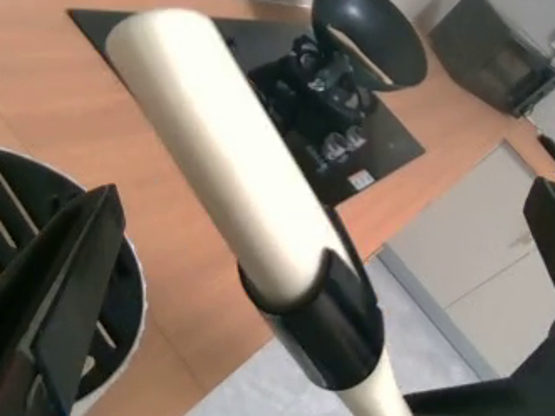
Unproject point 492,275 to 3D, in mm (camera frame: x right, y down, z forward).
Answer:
(788, 249, 1985)

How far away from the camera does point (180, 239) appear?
604 millimetres

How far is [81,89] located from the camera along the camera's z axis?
663 mm

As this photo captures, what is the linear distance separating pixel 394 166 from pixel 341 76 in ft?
0.71

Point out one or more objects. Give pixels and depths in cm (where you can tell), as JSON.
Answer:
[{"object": "black hob", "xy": [254, 52], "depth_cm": 97.9}, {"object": "cream handle", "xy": [213, 116]}, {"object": "dark pan", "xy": [371, 26], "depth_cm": 114.7}]

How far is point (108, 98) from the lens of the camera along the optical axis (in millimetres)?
685

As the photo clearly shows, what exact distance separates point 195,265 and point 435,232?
1.58 m

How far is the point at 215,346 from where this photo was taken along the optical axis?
21.33 inches

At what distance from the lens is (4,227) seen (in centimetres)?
25.0

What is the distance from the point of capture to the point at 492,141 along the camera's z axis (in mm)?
1609

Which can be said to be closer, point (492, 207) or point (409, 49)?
point (409, 49)

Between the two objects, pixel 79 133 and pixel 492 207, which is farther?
pixel 492 207

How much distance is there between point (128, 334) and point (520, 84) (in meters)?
1.83

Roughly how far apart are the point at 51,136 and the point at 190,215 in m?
0.17

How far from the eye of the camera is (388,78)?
1.10 meters

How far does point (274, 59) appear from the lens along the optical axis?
1007 millimetres

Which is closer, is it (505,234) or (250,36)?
(250,36)

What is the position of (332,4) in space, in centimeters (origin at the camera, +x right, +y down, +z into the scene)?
(11.0, -40.4, 109.3)
